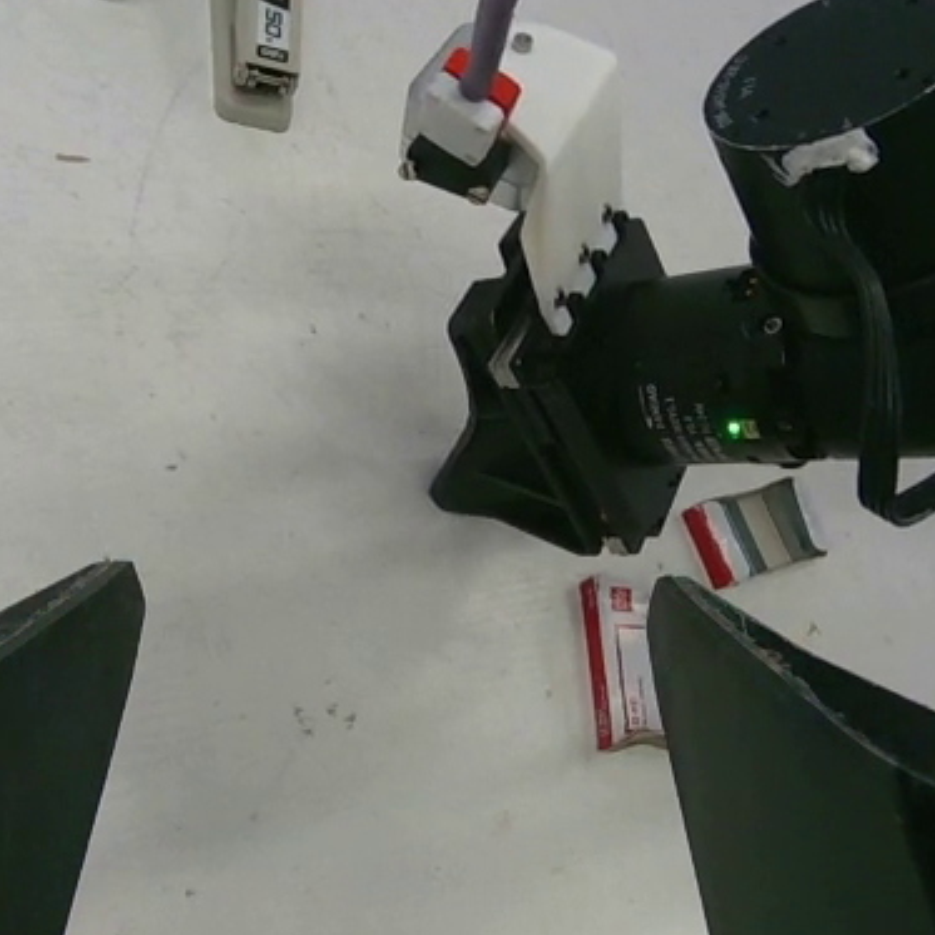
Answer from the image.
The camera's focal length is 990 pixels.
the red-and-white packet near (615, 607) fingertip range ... 10.1 in
